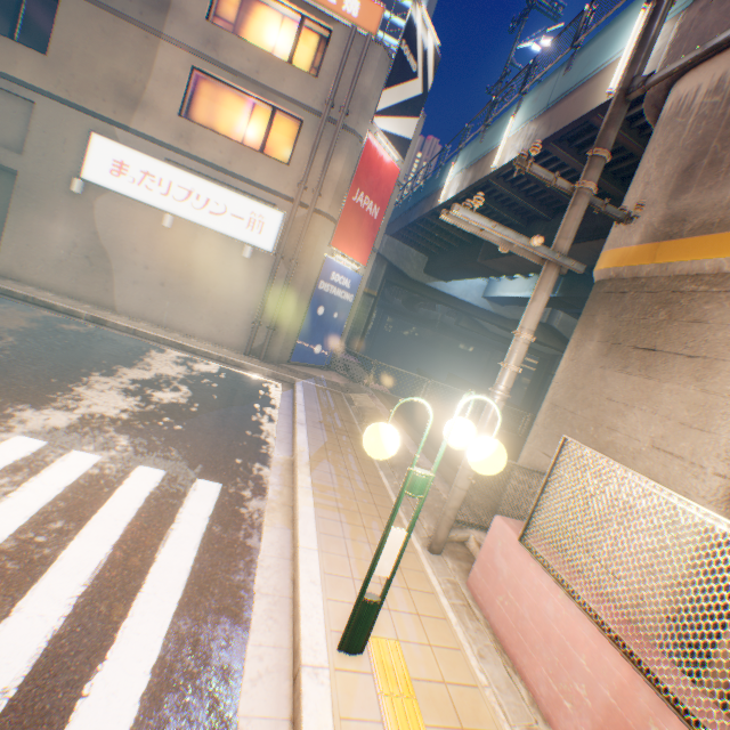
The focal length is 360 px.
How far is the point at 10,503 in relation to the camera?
356 cm

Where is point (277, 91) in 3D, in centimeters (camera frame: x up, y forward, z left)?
(916, 1224, 293)

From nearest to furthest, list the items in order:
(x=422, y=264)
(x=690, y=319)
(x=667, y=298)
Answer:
(x=690, y=319) → (x=667, y=298) → (x=422, y=264)

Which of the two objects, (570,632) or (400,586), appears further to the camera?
(400,586)

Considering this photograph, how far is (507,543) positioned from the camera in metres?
4.07

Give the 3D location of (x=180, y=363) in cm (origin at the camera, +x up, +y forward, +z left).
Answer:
(5, 1015, 512)

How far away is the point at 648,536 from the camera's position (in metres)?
4.14

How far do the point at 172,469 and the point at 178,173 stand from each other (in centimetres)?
1086

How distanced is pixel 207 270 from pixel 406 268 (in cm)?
1820

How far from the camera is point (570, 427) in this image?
5.62 meters

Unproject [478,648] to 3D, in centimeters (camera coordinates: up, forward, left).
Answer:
(-279, 359, -112)

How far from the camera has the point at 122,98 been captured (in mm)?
11477

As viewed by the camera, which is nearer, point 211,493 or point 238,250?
point 211,493

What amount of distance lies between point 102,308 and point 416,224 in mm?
17235

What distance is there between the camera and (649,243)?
528cm

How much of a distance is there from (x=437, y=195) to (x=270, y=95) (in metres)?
9.73

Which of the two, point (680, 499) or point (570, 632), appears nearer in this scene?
point (680, 499)

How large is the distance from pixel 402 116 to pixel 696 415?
14871mm

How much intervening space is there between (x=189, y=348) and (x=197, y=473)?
7472mm

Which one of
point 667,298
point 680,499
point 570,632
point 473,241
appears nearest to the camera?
point 680,499

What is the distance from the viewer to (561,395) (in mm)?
5996

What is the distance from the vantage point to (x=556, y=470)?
3.54 meters

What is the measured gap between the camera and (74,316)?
35.5ft
